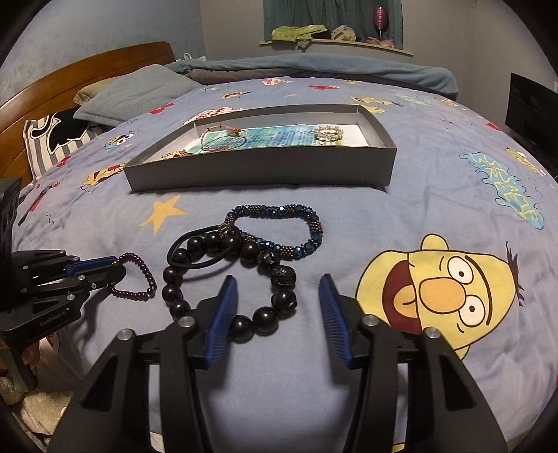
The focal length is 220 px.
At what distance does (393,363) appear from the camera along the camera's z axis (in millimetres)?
52

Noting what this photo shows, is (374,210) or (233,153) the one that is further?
(233,153)

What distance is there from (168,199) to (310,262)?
158mm

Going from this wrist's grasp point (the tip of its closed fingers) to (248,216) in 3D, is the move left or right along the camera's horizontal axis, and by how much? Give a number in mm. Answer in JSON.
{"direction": "left", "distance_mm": 23}

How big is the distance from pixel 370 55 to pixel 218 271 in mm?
2506

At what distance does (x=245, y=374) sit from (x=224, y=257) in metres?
0.075

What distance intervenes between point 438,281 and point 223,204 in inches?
6.88

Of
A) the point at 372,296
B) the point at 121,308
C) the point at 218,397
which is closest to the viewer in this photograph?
the point at 218,397

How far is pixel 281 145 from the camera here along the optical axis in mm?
258

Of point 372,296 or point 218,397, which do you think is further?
point 372,296

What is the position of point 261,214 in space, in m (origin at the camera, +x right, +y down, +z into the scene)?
(-0.011, -0.011, 0.163)

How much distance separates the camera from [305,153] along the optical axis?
0.161 m

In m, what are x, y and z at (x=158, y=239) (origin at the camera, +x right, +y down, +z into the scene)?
(-0.103, 0.010, 0.169)

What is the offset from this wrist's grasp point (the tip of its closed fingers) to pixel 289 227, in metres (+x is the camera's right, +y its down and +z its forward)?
(0.008, -0.037, 0.021)

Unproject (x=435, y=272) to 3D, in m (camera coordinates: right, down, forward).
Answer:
(0.103, 0.028, 0.108)

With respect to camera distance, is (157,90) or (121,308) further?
(157,90)

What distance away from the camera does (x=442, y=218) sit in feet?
0.434

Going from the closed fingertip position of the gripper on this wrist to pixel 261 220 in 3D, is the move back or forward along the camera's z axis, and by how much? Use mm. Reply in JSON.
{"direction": "forward", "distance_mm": 31}

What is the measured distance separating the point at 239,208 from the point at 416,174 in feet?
0.596

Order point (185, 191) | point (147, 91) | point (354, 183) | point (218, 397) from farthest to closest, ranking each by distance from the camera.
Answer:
1. point (147, 91)
2. point (185, 191)
3. point (354, 183)
4. point (218, 397)

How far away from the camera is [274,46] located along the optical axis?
167.3cm

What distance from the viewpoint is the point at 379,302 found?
0.104 m

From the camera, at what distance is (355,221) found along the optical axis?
14.3 cm

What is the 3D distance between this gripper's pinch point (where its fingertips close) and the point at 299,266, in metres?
0.019

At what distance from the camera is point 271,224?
155 millimetres

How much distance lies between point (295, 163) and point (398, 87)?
3.477 feet

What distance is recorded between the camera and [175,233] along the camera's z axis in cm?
16.9
